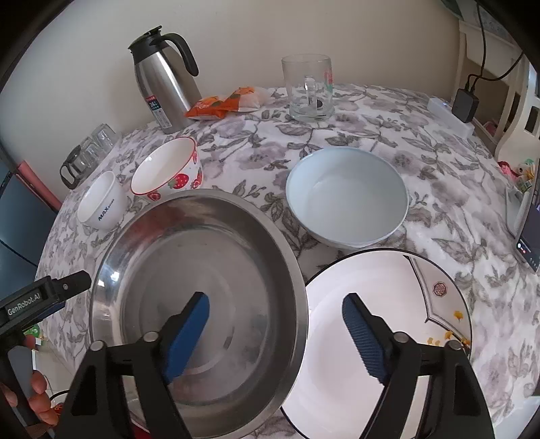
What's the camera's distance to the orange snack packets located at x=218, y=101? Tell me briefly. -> About 365 mm from the camera.
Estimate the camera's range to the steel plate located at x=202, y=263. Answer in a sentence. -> The camera is 189 mm from the steel plate located at x=202, y=263.
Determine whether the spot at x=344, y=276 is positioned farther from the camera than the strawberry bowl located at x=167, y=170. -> Nope
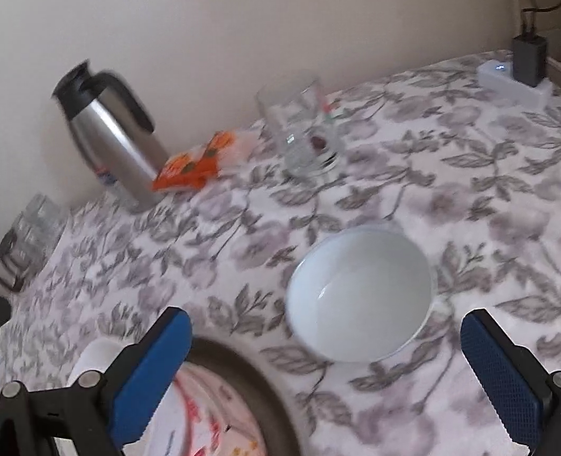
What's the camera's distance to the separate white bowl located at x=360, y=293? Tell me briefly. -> About 262 mm from the camera.
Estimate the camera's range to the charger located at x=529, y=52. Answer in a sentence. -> The camera is 271 mm from the charger located at x=529, y=52.
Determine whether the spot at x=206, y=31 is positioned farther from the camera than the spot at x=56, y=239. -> Nope
